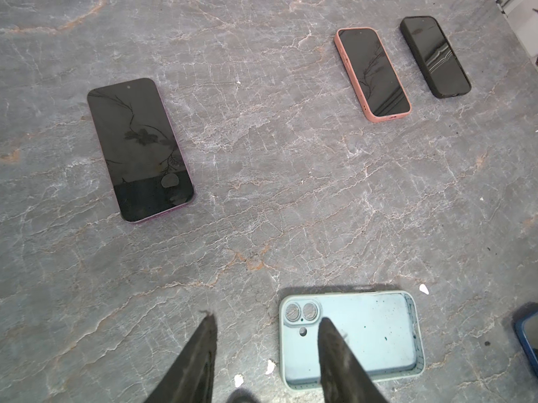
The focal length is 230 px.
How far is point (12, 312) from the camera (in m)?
0.18
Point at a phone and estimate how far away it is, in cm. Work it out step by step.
Pixel: (145, 163)
Endpoints: (121, 83), (161, 213)
Size in pixels = sqrt((161 - 121)^2 + (213 - 83)^2) = 136 px
Actual size ≈ 14.7 cm
Depth = focal length * actual size / size in pixels = 230 * 14.7 / 136 = 24.9 cm
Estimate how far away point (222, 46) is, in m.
0.30
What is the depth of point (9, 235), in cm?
19.8
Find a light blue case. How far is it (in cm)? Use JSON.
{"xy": [373, 319], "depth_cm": 23.6}
